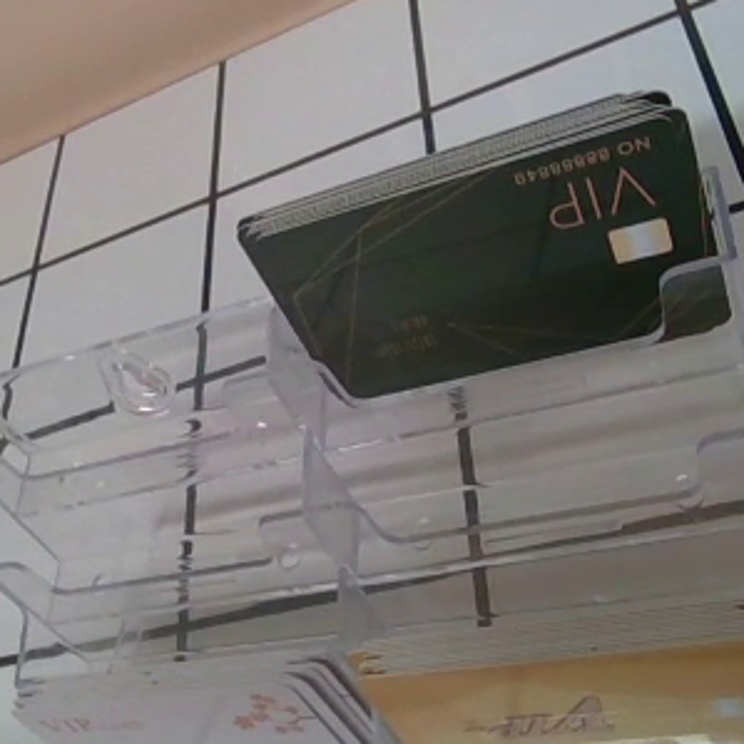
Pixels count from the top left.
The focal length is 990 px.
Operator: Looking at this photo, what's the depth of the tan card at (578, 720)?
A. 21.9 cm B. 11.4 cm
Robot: A. 21.9 cm
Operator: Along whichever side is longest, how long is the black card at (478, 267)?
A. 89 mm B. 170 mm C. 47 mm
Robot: A. 89 mm
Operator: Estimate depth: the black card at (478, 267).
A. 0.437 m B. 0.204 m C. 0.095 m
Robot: B. 0.204 m
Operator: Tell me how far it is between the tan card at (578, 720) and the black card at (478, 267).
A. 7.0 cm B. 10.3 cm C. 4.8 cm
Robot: B. 10.3 cm
